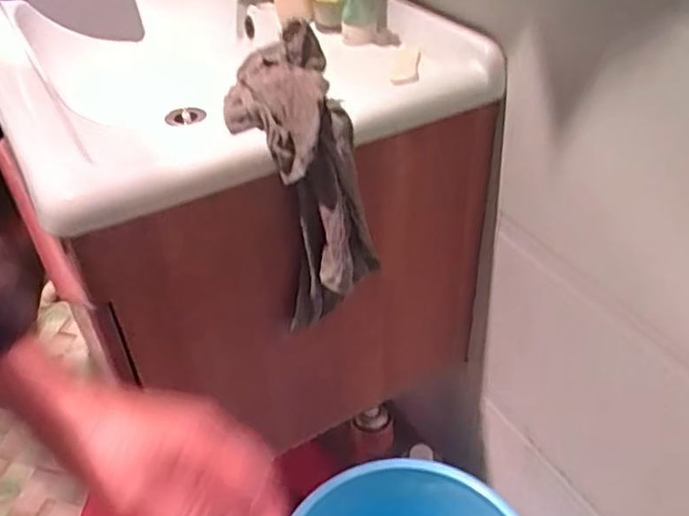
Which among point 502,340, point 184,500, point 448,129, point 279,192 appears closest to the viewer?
point 184,500

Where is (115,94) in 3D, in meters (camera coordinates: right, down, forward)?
(-0.430, -0.308, 1.244)

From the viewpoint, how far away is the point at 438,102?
0.71 metres

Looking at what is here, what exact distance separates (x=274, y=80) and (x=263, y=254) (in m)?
0.16

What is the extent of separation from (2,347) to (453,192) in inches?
22.14

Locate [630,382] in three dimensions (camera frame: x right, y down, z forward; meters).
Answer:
(0.322, 0.140, 0.740)

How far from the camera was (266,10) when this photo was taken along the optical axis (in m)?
0.90

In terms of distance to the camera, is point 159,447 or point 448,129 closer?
point 159,447

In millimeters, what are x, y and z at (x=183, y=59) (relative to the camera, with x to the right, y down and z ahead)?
(-274, -338, 1125)

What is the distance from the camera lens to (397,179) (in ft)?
2.32

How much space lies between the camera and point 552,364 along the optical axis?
0.83m

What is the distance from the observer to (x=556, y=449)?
87.3cm

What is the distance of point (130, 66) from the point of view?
47.09 inches

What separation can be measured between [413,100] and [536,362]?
0.38 metres

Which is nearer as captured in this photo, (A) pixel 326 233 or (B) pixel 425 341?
(A) pixel 326 233

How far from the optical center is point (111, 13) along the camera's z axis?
1.07m

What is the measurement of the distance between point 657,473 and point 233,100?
2.030 ft

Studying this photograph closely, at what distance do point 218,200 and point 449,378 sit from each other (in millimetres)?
513

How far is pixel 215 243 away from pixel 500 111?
0.35m

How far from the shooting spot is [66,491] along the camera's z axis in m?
1.17

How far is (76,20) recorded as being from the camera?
40.56 inches

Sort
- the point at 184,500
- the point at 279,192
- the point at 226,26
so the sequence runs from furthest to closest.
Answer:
the point at 226,26 > the point at 279,192 > the point at 184,500

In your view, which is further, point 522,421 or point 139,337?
point 522,421
